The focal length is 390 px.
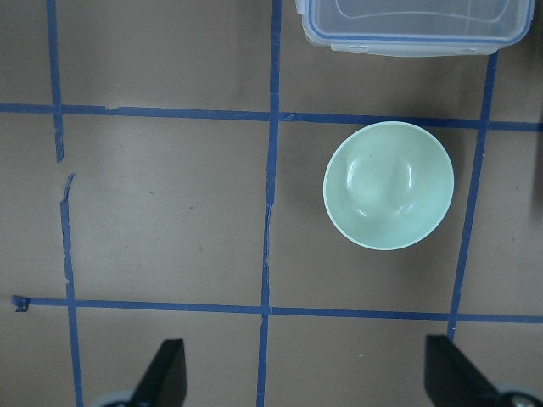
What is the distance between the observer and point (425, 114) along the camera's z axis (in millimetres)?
446

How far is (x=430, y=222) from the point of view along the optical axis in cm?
42.3

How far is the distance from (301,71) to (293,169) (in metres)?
0.109

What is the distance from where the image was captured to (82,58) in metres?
0.433

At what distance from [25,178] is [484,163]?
53.8 centimetres

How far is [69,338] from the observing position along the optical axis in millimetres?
512

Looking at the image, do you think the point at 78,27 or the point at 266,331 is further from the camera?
the point at 266,331

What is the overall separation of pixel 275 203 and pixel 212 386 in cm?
26.4

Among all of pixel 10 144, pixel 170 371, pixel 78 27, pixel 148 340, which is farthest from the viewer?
pixel 148 340

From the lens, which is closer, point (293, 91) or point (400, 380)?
point (293, 91)

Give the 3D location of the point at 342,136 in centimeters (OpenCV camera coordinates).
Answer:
(7.9, -7.6, 45.2)

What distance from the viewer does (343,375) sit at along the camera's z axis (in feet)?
1.709

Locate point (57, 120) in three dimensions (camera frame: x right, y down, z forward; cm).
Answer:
(-24.6, -9.4, 44.8)

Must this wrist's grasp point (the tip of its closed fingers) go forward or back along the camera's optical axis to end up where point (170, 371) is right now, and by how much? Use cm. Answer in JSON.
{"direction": "back", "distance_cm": 3.6}

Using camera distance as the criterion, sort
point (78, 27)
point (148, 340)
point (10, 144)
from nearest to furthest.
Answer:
1. point (78, 27)
2. point (10, 144)
3. point (148, 340)

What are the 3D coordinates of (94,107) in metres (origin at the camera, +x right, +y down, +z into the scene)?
(-0.201, -0.109, 0.445)

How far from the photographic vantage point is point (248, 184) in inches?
18.30

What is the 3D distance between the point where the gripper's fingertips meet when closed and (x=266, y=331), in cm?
36.5

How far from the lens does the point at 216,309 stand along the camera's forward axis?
0.501 metres

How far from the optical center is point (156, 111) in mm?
446

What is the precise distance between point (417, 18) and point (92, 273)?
45.7 centimetres

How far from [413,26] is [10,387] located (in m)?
0.656

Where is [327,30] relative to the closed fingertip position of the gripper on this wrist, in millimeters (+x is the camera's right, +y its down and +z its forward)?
(37, -213, 194)

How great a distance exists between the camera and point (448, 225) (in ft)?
1.559

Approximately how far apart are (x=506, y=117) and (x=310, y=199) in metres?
0.241

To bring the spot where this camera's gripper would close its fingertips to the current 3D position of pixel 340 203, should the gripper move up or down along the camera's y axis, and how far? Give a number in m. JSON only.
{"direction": "up", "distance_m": 0.058}

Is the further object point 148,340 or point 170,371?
point 148,340
